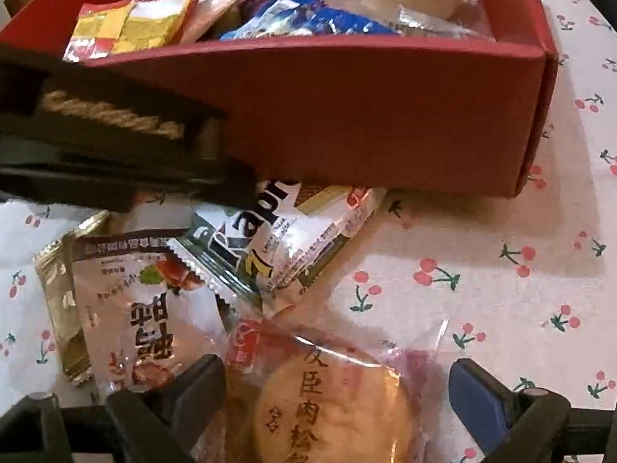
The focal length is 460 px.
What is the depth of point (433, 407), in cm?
15.8
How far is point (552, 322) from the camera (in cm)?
16.5
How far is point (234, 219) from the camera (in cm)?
18.3
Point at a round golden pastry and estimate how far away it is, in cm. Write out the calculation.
Position in the image: (334, 416)
Opposite edges: (253, 421), (412, 421)
Apparent size = 412 − 253 = 159 px
Real size ≈ 4.6 cm
Distance from the camera = focal length × real size ÷ apparent size = 460 × 4.6 ÷ 159 = 13.3 cm
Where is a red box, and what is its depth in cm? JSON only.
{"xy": [444, 115], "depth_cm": 13.8}
